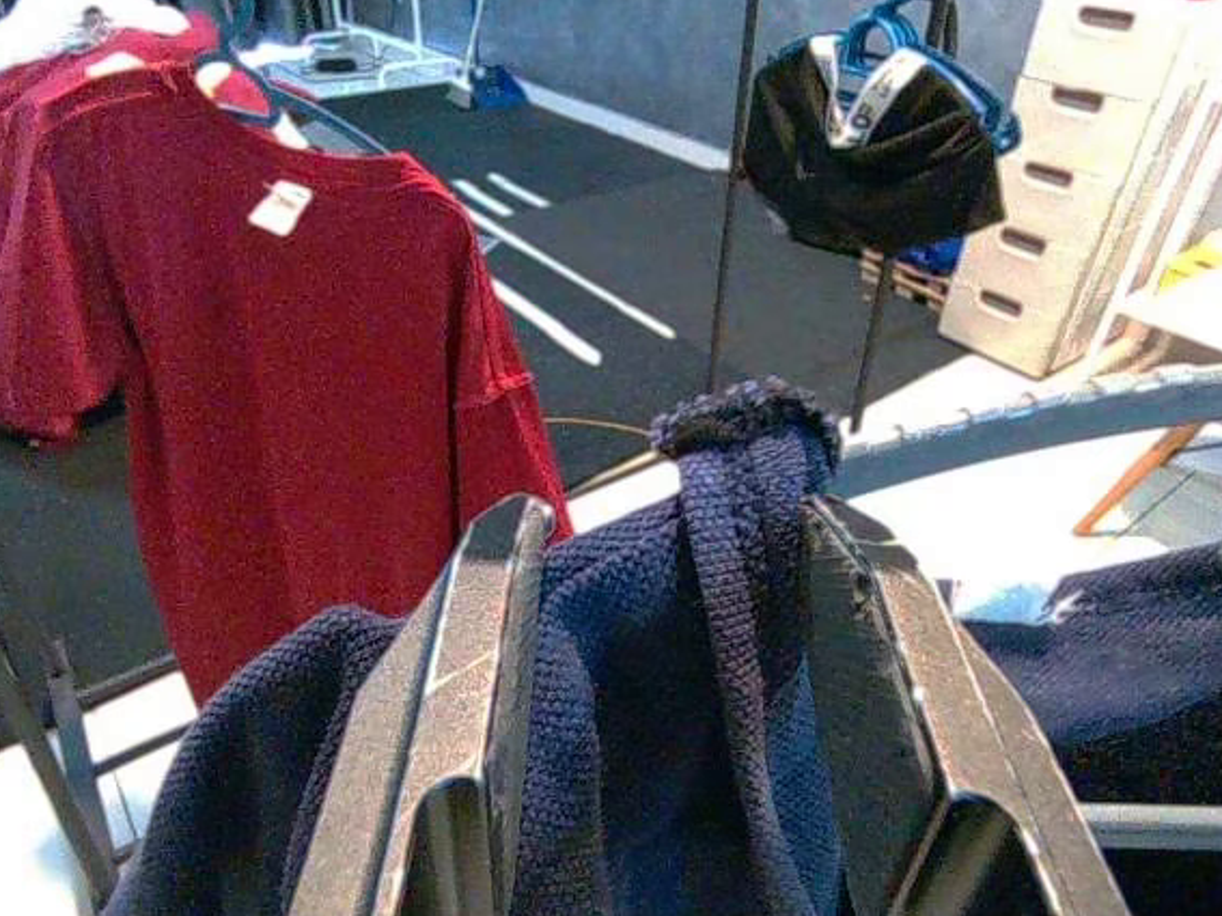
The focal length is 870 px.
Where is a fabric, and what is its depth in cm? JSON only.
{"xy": [921, 182], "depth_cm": 89.7}
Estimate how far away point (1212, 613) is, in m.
0.164
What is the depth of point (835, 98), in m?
0.929
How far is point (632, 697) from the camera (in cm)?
10.6
